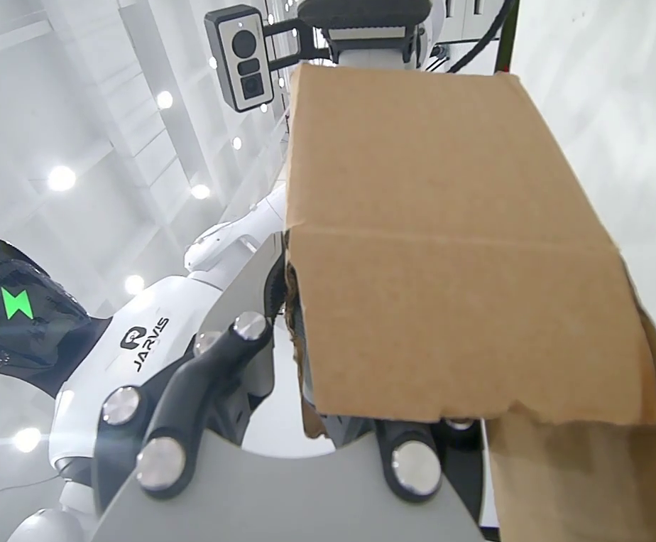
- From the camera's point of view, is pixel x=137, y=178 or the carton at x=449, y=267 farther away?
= pixel x=137, y=178
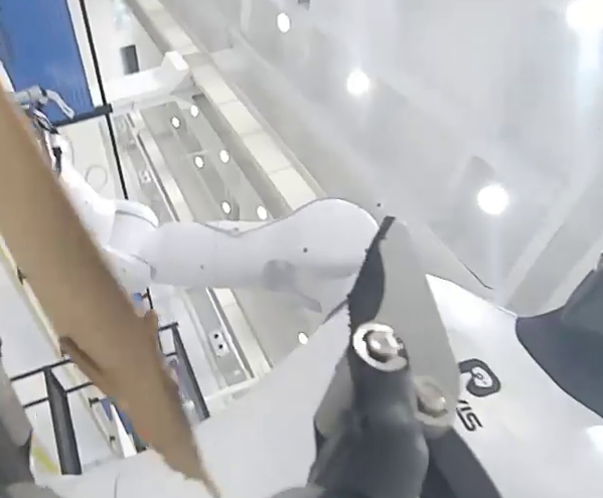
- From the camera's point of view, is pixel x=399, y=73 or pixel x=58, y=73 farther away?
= pixel x=399, y=73
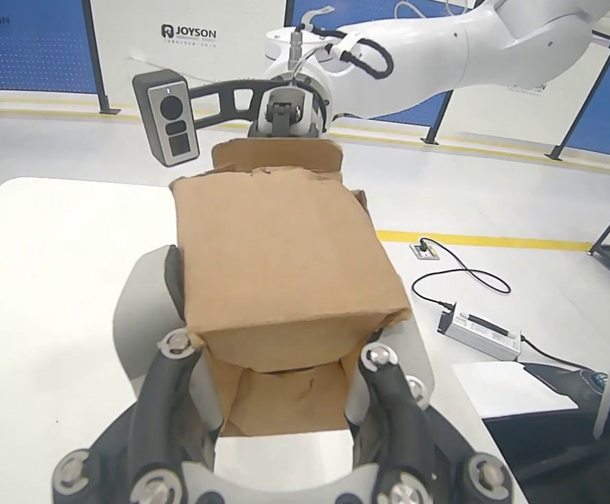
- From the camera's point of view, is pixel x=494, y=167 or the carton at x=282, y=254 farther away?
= pixel x=494, y=167
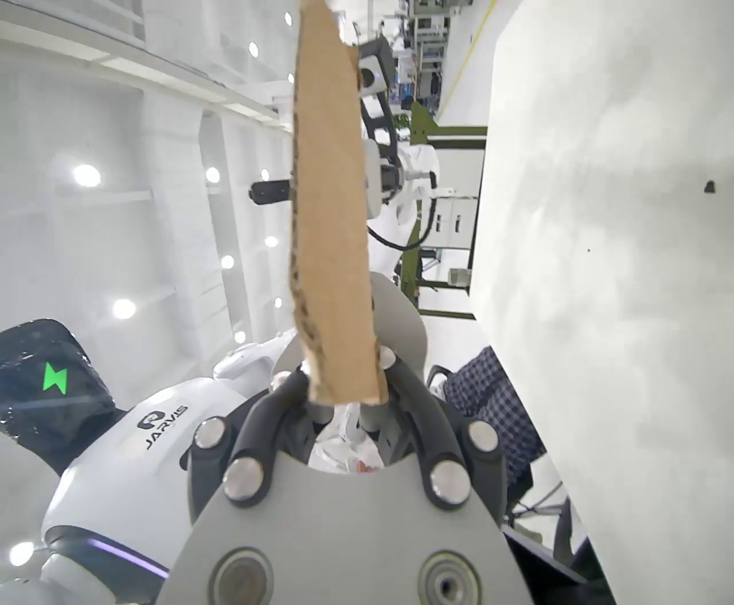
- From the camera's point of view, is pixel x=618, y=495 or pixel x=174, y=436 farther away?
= pixel x=174, y=436
